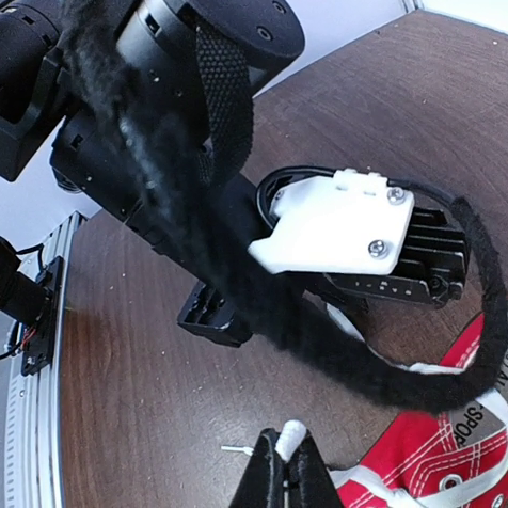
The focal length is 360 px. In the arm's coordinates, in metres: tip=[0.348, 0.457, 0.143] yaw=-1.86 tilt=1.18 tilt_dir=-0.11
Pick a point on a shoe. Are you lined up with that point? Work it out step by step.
Shoe: at (463, 457)
Spot straight below the gripper: (356, 468)
Gap right in the picture: about 0.050 m
Gap up in the picture: about -0.006 m, after correcting for the viewing angle (in raw pixels, the point is above the landing spot)
Picture right, in the arm's axes = (cos(yaw), sin(yaw)) = (cos(-1.86), sin(-1.86)) = (-0.285, -0.958)
Picture up, in the arm's axes = (-sin(yaw), cos(yaw)) = (0.958, -0.285)
Move = gap right * picture right + gap up * picture up = 0.050 * (-0.285, -0.958) + (-0.006) * (0.958, -0.285) = (-0.020, -0.046) m
Target = tip + move = (0.348, 0.457) + (-0.020, -0.046) = (0.328, 0.411) m
Length of the move = sqrt((-0.020)^2 + (-0.046)^2) = 0.050 m
Lined up (within 0.02 m)? 0.050 >= 0.02, so no
